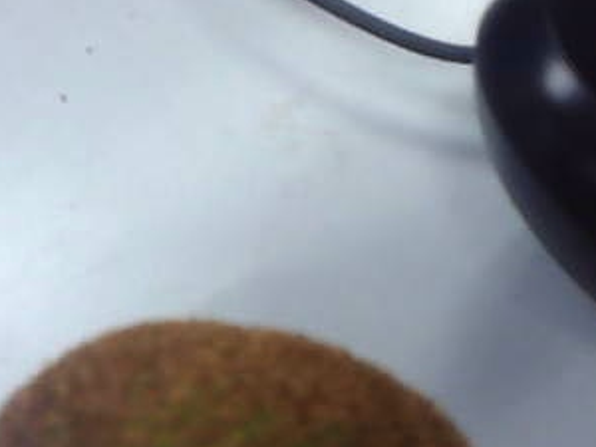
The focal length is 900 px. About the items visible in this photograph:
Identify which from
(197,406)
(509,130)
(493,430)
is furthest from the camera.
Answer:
(493,430)

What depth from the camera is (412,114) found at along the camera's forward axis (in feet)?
0.458

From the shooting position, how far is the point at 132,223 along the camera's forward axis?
137 mm

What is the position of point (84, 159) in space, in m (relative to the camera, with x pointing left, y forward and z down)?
(0.034, 0.143, -0.010)

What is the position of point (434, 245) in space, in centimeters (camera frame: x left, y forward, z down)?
(-2.0, 13.0, 0.3)

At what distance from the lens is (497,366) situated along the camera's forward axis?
0.121 metres

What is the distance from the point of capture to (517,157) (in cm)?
9.2

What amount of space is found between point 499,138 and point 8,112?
88 mm

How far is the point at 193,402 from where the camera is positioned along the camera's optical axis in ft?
0.235

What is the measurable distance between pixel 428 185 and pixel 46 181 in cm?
5.9

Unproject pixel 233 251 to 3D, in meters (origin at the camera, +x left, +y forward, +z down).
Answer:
(0.010, 0.133, 0.004)

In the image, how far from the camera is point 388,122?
139 mm

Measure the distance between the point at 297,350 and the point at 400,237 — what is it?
0.178 ft

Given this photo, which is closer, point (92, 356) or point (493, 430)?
point (92, 356)

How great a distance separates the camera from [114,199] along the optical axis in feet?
0.457

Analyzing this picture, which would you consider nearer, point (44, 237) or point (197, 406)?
point (197, 406)

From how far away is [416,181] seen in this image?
134 millimetres

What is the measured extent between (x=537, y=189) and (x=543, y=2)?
0.067 feet

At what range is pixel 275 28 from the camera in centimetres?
15.0

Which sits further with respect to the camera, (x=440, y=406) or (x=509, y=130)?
(x=440, y=406)

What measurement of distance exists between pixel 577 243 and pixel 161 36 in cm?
8.7

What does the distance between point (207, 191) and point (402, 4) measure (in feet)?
0.148

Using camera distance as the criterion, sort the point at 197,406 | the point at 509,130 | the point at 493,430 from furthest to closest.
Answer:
the point at 493,430, the point at 509,130, the point at 197,406
